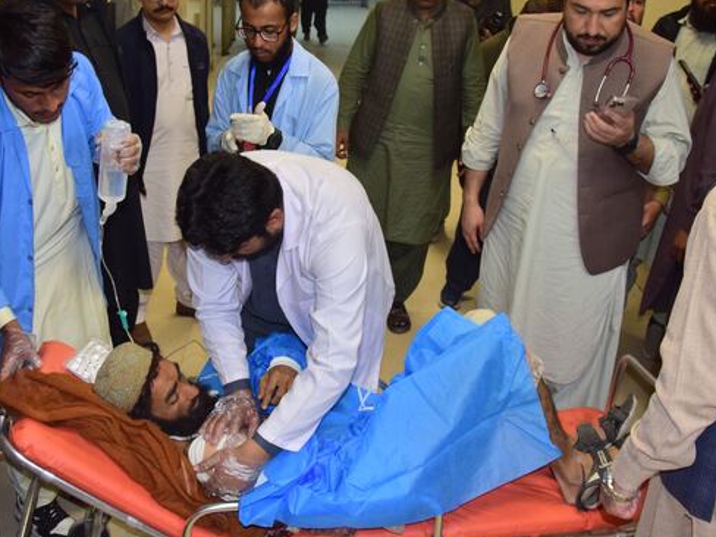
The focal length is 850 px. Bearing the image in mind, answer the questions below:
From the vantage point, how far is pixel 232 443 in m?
2.09

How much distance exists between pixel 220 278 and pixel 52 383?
19.2 inches

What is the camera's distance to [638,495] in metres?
1.94

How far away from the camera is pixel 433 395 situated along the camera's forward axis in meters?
2.08

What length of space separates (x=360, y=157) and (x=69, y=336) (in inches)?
68.9

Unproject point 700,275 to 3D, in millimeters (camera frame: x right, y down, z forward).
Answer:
(621, 12, 1532)

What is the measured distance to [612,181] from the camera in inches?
104

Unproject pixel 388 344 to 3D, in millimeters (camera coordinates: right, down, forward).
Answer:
(139, 349, 3916)

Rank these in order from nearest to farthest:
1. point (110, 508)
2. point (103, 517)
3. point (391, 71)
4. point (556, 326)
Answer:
point (110, 508) → point (103, 517) → point (556, 326) → point (391, 71)

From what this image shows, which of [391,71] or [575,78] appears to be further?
[391,71]

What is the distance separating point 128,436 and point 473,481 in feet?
2.75

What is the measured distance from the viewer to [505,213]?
288cm

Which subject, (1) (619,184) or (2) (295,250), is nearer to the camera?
(2) (295,250)

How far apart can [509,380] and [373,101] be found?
6.24 ft

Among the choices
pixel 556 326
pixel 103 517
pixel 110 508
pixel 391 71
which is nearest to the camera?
pixel 110 508

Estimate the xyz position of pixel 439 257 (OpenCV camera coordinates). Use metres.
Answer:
(0.47, -0.06, 4.88)

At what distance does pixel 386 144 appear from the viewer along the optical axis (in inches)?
147

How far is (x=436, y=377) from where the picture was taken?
6.86ft

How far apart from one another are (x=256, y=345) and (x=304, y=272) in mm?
465

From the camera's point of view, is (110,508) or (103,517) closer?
(110,508)

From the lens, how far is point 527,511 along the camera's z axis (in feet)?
6.98

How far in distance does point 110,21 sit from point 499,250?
1.58 m

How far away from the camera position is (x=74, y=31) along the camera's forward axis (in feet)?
8.99
